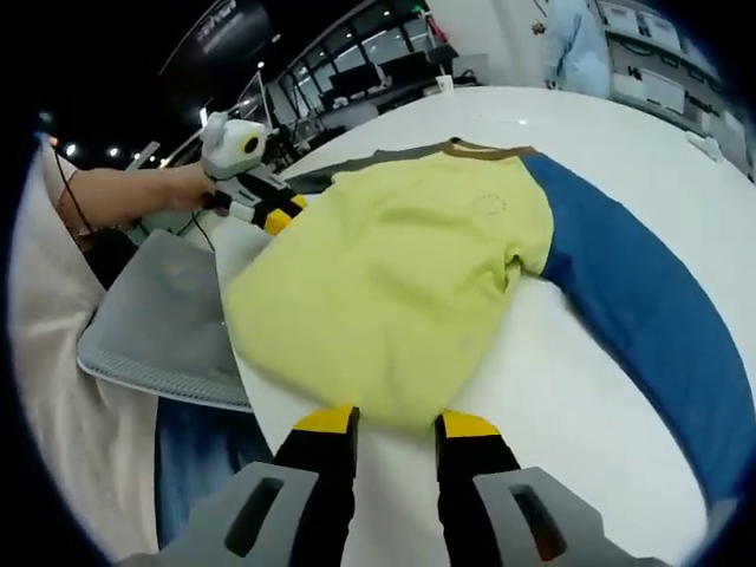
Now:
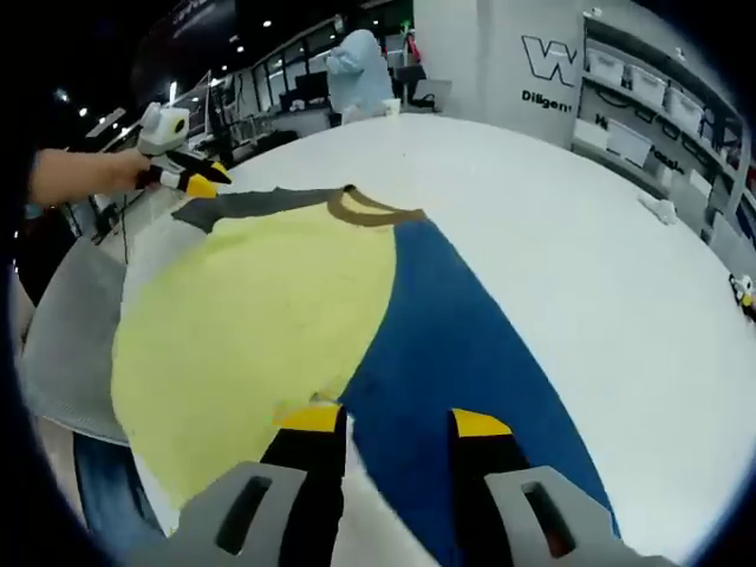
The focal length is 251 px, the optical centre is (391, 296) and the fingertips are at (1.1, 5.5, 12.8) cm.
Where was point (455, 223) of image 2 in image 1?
[561, 156]
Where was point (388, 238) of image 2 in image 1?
[517, 166]
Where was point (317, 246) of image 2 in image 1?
[455, 177]
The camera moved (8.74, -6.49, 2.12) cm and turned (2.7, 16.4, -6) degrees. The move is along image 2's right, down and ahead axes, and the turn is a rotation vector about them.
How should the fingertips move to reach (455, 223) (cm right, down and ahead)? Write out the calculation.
Match in image 1: (561, 156)
Lens distortion: too large to triangulate
Depth ≈ 27.4 cm
Right of the camera ≈ 7.4 cm
Down from the camera ≈ -8.4 cm
From the fingertips = (right, down, depth) − fingertips = (7.4, -8.4, 27.4) − (1.1, 5.5, 12.8) = (6.3, -13.9, 14.6) cm
Is that point where the fingertips would close? no
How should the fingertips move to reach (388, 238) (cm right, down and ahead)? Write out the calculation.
Match in image 1: (517, 166)
Lens distortion: too large to triangulate
Depth ≈ 25.0 cm
Right of the camera ≈ -0.3 cm
Down from the camera ≈ -6.0 cm
From the fingertips = (right, down, depth) − fingertips = (-0.3, -6.0, 25.0) − (1.1, 5.5, 12.8) = (-1.4, -11.5, 12.2) cm
Is that point where the fingertips would close? no
